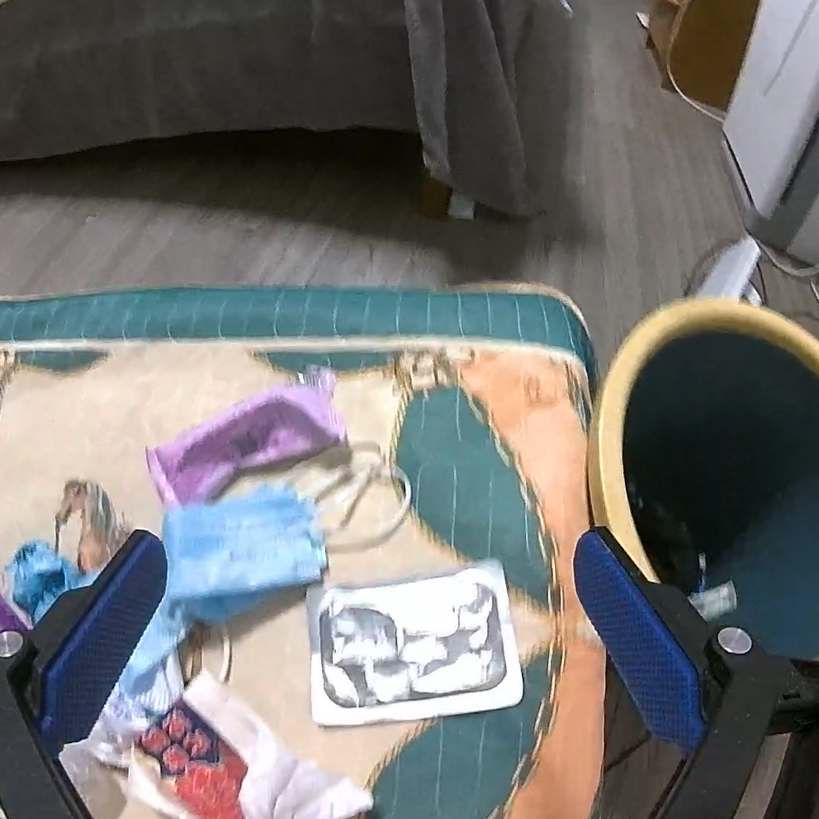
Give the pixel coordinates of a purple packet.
(x=245, y=438)

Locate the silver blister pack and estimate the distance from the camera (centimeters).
(x=414, y=645), 21.3 centimetres

